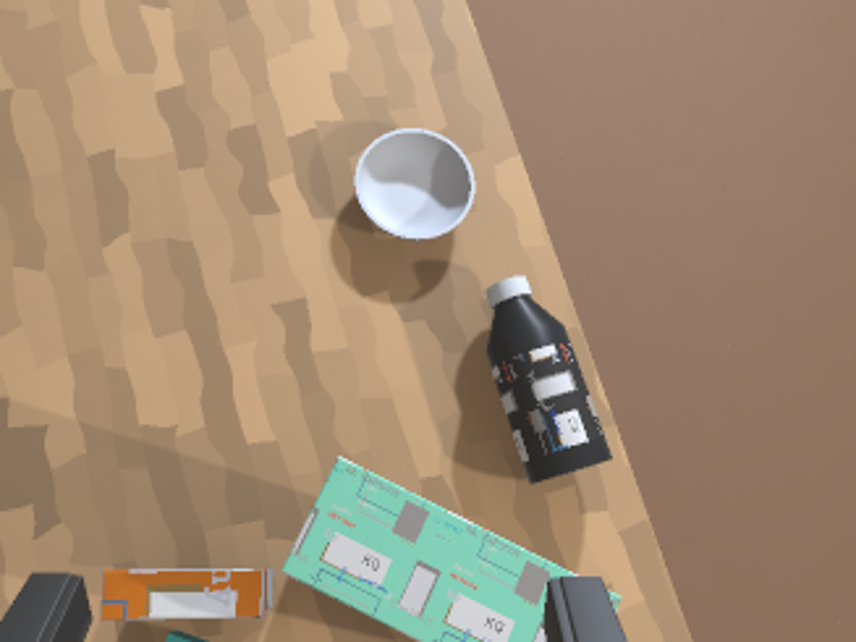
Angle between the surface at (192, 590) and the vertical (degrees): 90°
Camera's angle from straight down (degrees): 19°
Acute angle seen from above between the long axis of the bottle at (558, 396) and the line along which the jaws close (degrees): 73°
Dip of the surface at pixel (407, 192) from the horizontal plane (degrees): 0°
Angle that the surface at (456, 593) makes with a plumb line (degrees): 90°
